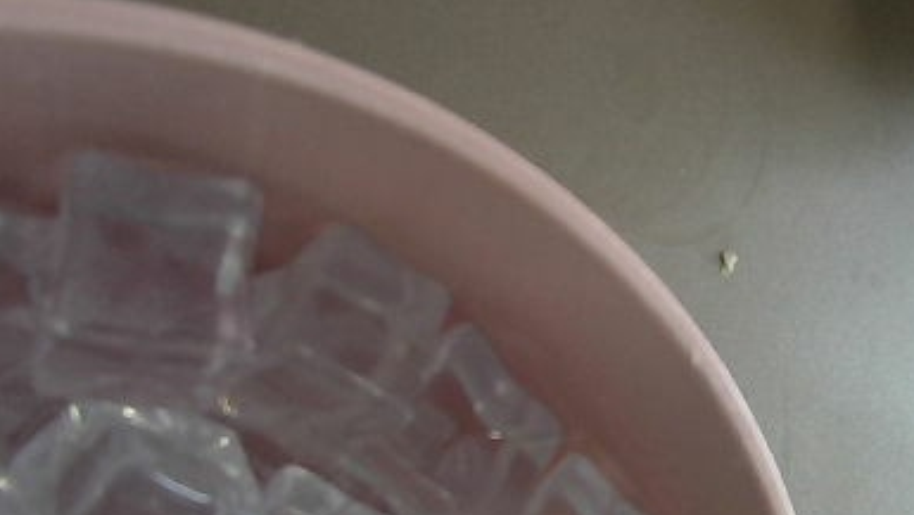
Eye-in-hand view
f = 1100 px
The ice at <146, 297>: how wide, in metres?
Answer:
0.023
